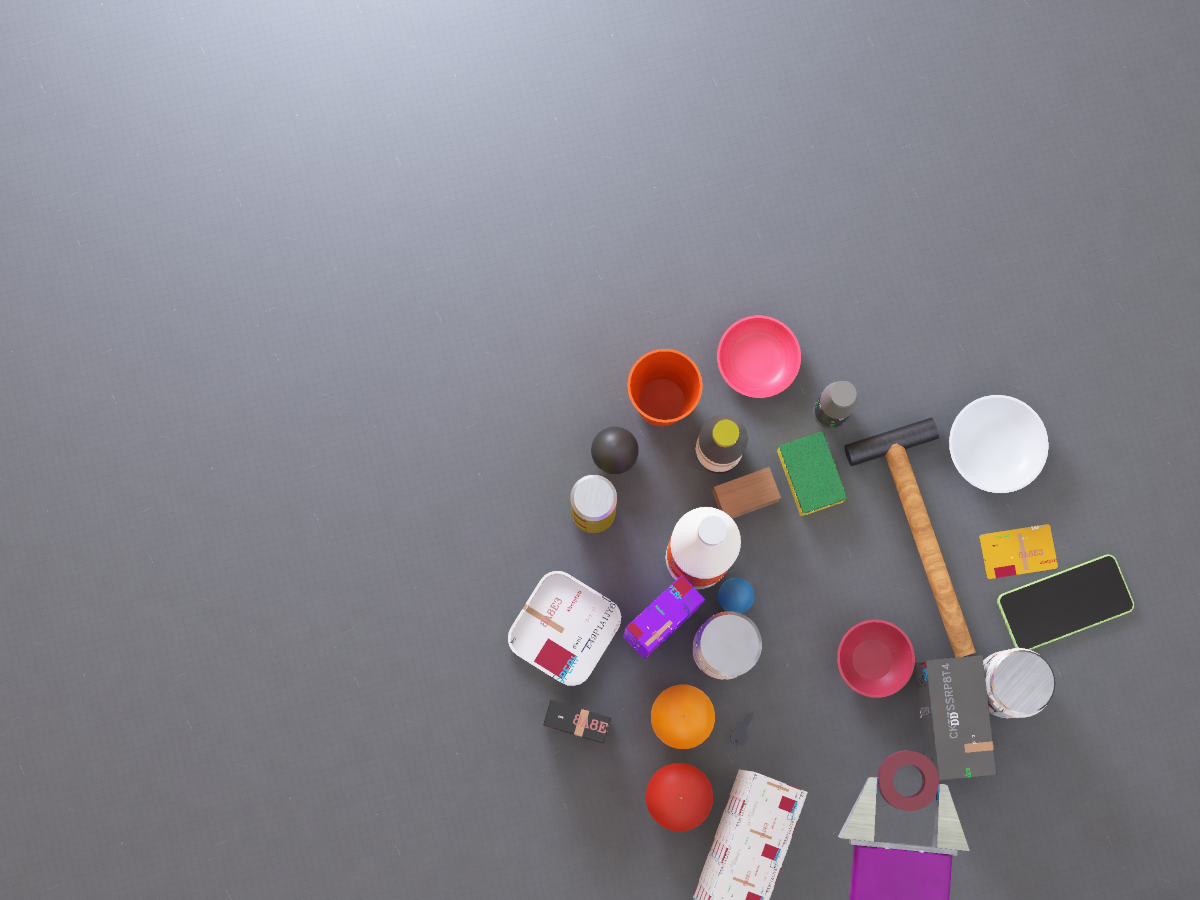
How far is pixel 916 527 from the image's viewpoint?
90.39 inches

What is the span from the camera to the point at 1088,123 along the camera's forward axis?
7.860 feet

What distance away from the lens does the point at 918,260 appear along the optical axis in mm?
2369

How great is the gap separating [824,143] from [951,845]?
2.998 feet

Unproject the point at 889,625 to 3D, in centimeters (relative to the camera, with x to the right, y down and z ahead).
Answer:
(33.9, 20.6, 227.0)

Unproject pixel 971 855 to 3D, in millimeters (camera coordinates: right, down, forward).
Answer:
(434, 474, 2261)

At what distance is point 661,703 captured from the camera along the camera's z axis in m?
2.230

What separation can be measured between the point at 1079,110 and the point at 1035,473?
0.466 meters

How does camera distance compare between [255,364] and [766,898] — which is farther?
[255,364]

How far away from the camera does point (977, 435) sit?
7.652 ft

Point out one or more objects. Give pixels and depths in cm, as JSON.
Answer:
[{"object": "hammer", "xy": [918, 518], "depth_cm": 229.5}, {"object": "tray", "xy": [564, 628], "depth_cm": 229.7}]

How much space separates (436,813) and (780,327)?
0.708m

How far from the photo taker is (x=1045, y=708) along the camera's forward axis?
2.287 metres

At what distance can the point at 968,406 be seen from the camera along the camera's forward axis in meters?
2.310

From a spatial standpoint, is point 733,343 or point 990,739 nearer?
point 990,739

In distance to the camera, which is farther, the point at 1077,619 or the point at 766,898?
the point at 1077,619

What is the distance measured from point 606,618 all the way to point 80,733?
2.080 ft

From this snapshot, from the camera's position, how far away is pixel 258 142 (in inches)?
94.04
